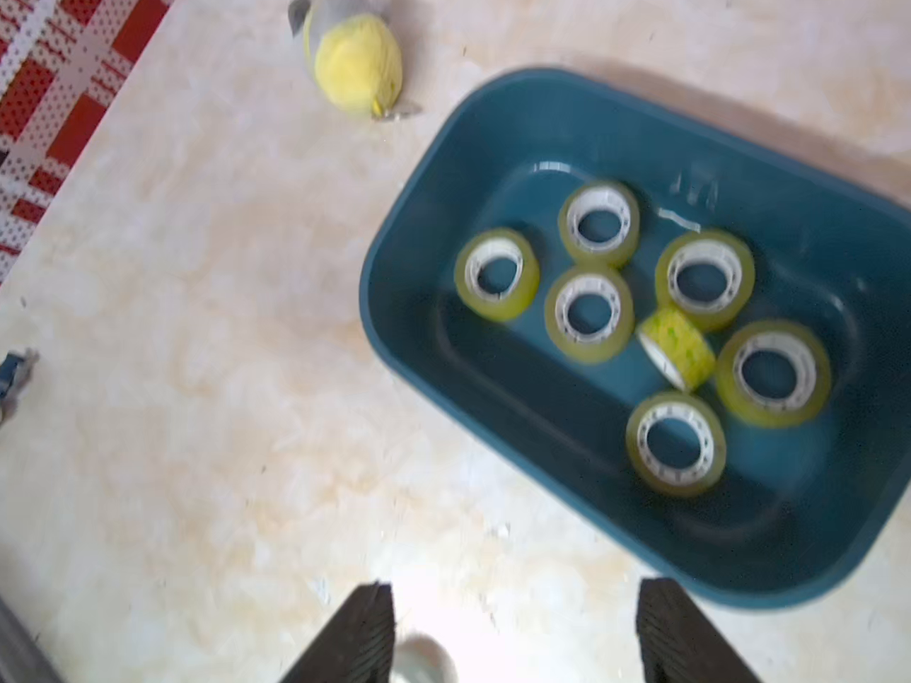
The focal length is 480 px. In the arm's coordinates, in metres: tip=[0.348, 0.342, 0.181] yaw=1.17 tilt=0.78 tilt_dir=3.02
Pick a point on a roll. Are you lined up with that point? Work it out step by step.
Roll: at (493, 244)
Spot straight below the gripper: (590, 546)
Error right in the image ~ -0.049 m
Error up in the image ~ 0.159 m
Image right, in the arm's axes = (cos(yaw), sin(yaw)) = (cos(1.17), sin(1.17)) = (0.390, 0.921)
Image up, in the arm's axes = (-sin(yaw), cos(yaw)) = (-0.921, 0.390)
Move = error right * image right + error up * image up = -0.049 * (0.390, 0.921) + 0.159 * (-0.921, 0.390) = (-0.166, 0.017) m
Goal = tip + move = (0.348, 0.342) + (-0.166, 0.017) = (0.182, 0.359) m
Length of the move = sqrt((-0.166)**2 + 0.017**2) = 0.167 m
Lined up (within 0.02 m)? 0.167 >= 0.02, so no
